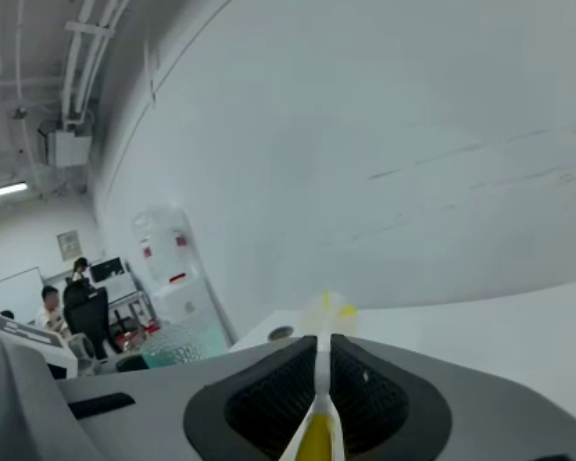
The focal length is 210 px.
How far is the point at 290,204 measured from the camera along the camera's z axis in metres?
0.760

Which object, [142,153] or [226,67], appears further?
[142,153]

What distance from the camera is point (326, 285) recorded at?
2.442 feet

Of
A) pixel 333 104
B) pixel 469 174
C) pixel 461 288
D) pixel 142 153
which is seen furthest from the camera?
pixel 142 153

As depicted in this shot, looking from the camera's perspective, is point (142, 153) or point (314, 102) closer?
point (314, 102)

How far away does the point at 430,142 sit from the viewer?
44.7 cm

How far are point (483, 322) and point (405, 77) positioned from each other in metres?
0.610

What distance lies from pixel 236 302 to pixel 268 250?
0.444 metres

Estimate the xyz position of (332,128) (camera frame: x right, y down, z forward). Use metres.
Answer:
(0.130, -0.316, 0.602)

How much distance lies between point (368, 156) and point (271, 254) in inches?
21.19

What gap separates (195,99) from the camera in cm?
97.7

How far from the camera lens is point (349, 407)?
2.85 inches

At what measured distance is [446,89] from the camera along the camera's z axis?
38.6 centimetres

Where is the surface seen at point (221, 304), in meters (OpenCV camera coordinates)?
(-0.410, 0.445, 1.236)

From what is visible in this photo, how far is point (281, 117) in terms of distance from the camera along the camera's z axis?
0.700 meters

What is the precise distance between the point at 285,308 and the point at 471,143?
2.958 feet

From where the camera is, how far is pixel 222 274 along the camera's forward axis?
1139 millimetres

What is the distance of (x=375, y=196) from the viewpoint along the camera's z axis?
57.2 centimetres

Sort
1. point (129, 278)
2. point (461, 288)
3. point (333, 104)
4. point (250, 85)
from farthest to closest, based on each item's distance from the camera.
point (129, 278) → point (250, 85) → point (333, 104) → point (461, 288)

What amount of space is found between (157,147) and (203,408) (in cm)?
166.8

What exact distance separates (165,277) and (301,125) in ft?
3.579

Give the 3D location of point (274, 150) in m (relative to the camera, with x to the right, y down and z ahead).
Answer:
(-0.055, -0.291, 0.750)

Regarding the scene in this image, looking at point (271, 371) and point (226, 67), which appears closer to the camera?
point (271, 371)
